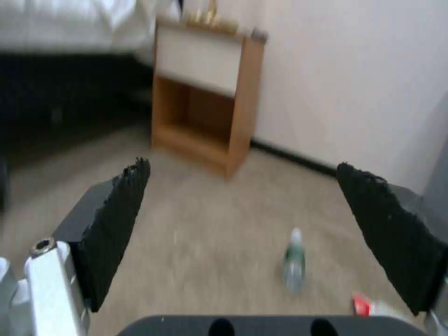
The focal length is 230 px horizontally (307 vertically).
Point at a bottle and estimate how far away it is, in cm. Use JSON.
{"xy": [294, 261], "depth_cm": 60.0}
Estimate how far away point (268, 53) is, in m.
1.163
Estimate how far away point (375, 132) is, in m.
1.063
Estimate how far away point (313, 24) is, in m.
1.063
